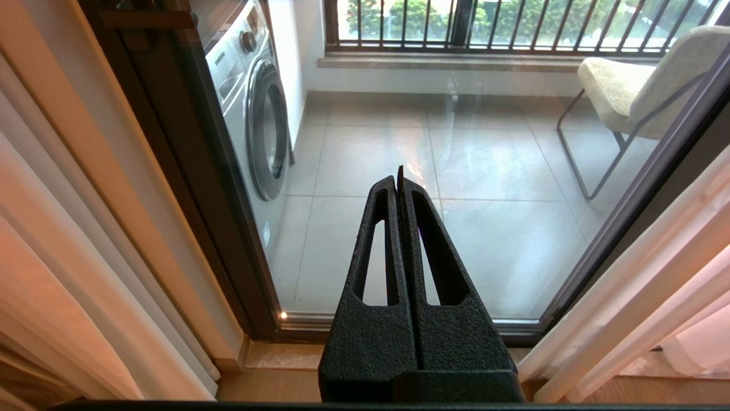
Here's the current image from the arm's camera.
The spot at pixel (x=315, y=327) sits 1.10 m from the camera.
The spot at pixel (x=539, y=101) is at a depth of 0.58 m.
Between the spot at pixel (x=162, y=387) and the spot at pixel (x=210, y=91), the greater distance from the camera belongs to the spot at pixel (x=162, y=387).
